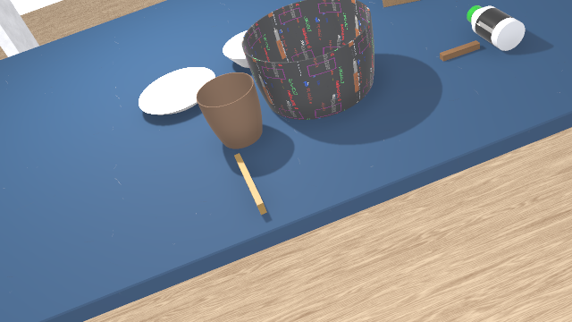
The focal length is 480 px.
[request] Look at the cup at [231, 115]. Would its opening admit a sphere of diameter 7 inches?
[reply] No.
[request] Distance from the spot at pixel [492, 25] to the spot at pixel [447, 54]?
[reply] 3 inches.
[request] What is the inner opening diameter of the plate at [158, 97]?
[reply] 6 inches.
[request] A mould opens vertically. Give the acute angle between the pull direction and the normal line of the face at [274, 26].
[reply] 89°.
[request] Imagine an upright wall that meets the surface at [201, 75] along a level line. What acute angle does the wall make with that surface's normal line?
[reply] 35°.
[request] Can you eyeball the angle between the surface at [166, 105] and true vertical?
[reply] 90°.
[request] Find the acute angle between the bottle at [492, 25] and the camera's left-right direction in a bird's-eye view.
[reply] 74°.
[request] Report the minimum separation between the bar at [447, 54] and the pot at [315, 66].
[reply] 4 inches.
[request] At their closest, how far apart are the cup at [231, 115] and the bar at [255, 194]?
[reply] 1 inch.
